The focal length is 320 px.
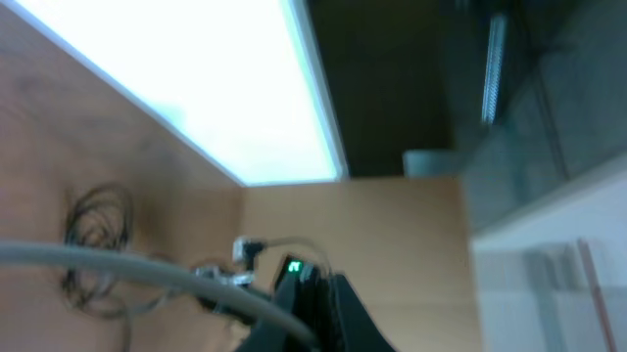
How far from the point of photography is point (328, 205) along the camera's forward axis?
1.118 metres

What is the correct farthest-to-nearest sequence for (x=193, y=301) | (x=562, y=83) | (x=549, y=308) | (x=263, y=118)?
(x=549, y=308), (x=562, y=83), (x=193, y=301), (x=263, y=118)

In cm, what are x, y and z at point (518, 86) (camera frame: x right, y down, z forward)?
(192.3, -85.4, 298.7)

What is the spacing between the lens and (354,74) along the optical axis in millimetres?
1192

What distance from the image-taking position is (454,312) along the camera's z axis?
94.3 cm

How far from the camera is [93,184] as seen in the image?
546 millimetres

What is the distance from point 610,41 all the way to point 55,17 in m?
3.106

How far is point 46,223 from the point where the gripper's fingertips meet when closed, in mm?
543

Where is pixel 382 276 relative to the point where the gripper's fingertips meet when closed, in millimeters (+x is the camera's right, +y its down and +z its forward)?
(214, 284, 917)

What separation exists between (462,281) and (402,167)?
0.407 meters

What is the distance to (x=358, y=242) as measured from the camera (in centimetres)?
105.7

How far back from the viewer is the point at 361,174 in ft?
3.694

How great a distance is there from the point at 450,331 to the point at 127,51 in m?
1.054

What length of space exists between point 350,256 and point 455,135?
0.554 metres

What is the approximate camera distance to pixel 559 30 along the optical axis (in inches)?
106.90

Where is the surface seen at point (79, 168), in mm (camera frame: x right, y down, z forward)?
(-391, -13, 522)

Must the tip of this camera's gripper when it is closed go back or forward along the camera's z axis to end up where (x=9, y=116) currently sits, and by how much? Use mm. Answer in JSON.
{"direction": "forward", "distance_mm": 327}

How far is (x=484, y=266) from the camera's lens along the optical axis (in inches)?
127.44

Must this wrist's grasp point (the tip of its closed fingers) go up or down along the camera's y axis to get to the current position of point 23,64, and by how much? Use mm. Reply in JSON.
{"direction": "up", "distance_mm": 192}

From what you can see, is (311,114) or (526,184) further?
(526,184)

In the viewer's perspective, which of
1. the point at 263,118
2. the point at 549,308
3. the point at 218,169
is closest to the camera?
the point at 263,118

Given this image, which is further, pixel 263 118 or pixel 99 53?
pixel 263 118

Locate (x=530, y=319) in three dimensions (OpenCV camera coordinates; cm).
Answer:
(204.6, 136.2, 299.7)

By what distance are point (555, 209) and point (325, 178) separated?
1.355 m

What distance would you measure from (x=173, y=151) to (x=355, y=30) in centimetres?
82.3

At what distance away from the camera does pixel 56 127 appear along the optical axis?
0.486m

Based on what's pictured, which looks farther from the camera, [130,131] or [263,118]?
[263,118]
